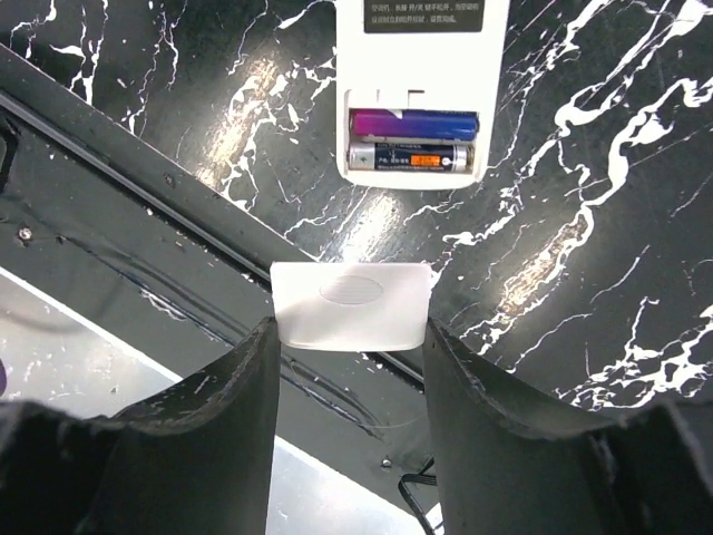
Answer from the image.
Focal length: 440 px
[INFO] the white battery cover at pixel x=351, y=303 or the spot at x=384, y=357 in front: The white battery cover at pixel x=351, y=303.
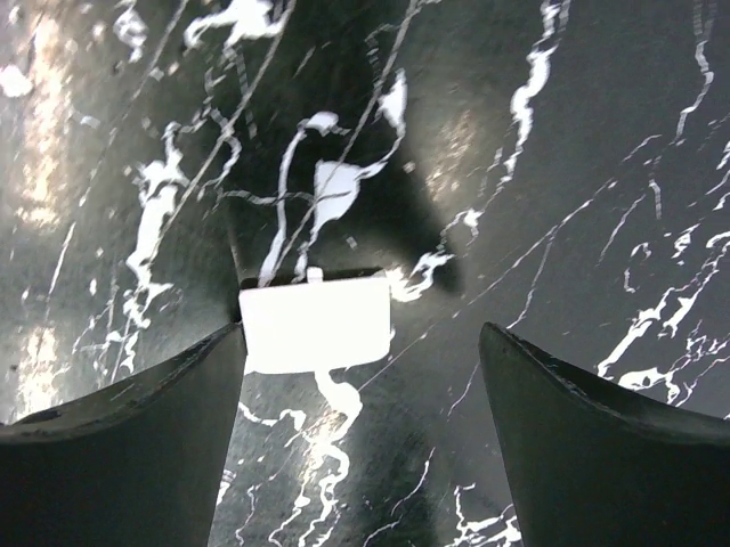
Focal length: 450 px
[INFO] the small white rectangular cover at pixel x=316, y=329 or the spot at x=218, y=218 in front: The spot at x=218, y=218.
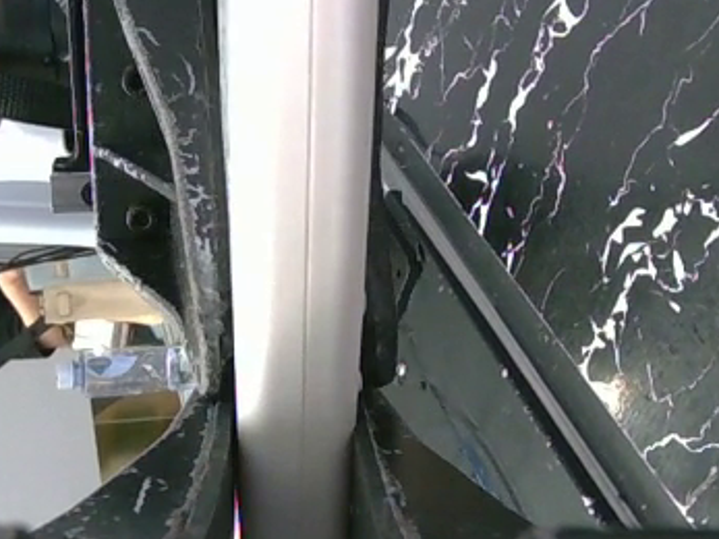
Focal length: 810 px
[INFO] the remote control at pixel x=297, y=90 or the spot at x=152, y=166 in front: The remote control at pixel x=297, y=90.
